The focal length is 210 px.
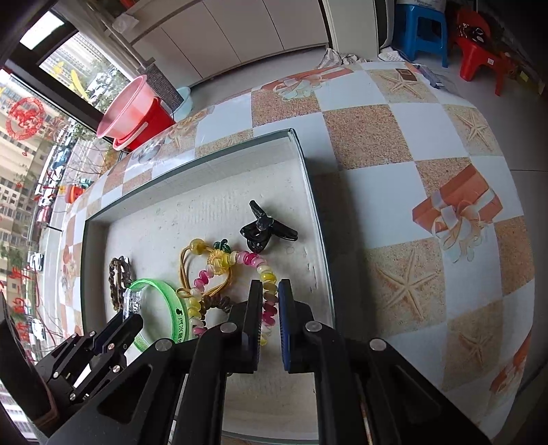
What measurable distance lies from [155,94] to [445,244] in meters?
1.218

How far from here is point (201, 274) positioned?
5.95 inches

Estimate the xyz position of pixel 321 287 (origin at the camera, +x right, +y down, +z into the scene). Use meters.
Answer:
(0.035, 0.036, 0.133)

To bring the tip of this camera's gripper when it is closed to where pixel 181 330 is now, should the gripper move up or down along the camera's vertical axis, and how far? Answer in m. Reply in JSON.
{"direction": "down", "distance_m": 0.041}

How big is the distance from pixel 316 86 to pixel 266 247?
167mm

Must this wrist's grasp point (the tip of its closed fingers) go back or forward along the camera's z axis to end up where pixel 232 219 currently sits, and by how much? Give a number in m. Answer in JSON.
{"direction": "forward", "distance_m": 0.036}

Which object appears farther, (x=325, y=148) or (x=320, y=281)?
(x=325, y=148)

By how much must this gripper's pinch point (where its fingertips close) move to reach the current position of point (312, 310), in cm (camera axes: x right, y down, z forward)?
(2.8, 1.5, 0.2)

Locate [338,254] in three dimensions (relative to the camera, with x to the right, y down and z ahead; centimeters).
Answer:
(4.8, 1.4, 13.7)

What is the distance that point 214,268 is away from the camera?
14.9 cm

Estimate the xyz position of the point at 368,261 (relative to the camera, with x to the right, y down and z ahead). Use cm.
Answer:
(6.7, 1.9, 12.9)

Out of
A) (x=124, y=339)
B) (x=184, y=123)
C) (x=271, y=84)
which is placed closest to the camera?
(x=124, y=339)

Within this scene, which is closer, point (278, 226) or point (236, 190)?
point (278, 226)

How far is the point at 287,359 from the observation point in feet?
0.219

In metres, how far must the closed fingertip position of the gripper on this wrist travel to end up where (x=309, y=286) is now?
0.027

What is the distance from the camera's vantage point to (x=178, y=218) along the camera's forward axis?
0.607 ft

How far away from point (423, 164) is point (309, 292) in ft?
0.443

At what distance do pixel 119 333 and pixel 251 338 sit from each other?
13.9 cm

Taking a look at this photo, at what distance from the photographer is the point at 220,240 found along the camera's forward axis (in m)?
0.164

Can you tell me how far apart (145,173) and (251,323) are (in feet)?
0.757

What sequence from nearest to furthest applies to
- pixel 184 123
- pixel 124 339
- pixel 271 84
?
pixel 124 339
pixel 271 84
pixel 184 123

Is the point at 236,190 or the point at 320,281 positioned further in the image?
the point at 236,190

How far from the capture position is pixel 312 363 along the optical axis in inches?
2.52

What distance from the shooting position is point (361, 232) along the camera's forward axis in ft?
0.443

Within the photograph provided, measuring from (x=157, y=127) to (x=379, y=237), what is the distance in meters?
1.097

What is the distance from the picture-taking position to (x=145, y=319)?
0.172m

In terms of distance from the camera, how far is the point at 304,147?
0.162m
